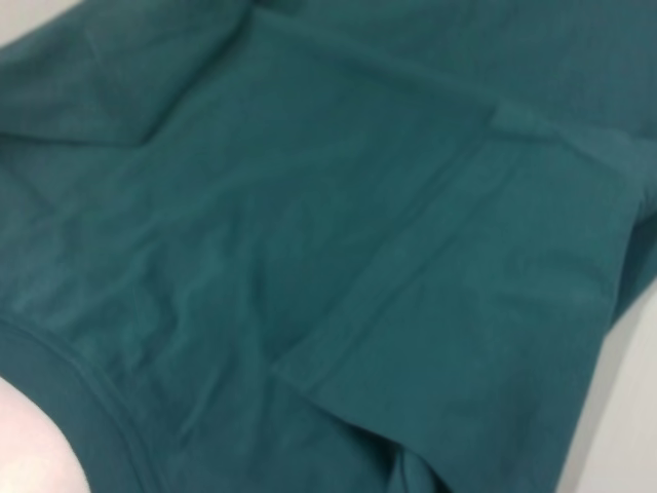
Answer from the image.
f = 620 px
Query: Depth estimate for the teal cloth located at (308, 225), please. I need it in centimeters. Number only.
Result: 31.4
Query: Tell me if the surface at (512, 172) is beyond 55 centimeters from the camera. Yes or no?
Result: No
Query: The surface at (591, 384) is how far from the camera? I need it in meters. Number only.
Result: 0.262
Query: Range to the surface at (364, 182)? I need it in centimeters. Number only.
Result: 32.4
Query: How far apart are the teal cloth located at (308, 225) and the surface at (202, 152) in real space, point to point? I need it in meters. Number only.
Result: 0.082
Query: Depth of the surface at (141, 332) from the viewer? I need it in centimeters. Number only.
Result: 29.6
